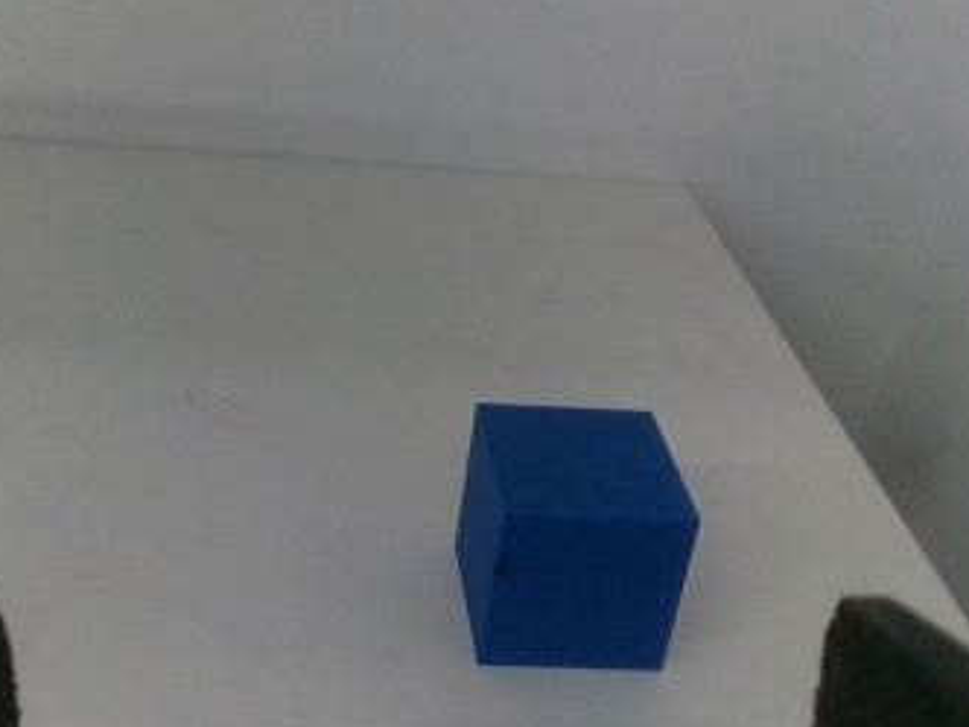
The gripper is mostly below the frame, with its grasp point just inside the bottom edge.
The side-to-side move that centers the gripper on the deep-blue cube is five centimetres right.
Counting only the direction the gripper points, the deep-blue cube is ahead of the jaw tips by nineteen centimetres.
